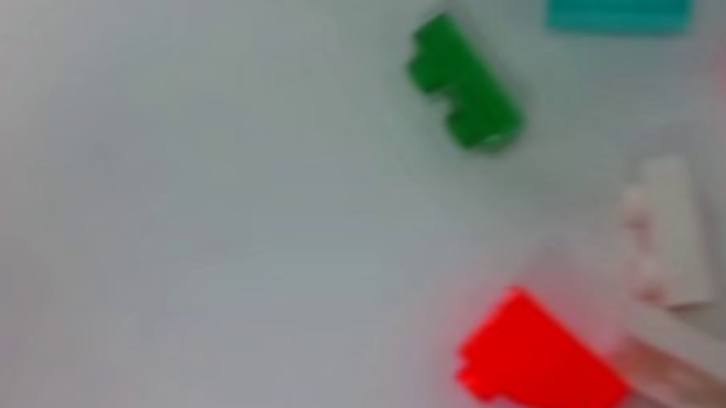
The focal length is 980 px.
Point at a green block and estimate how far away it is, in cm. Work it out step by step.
Pixel: (448, 70)
Edges: (418, 31), (503, 146)
Span in the image = √((503 − 418)² + (146 − 31)²) = 143 px
Physical span ≈ 3.2 cm
Distance = focal length × physical span / span in the image = 980 × 3.2 / 143 = 21.9 cm
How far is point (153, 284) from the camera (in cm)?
22.1
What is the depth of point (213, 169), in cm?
22.6
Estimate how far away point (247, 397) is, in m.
0.214
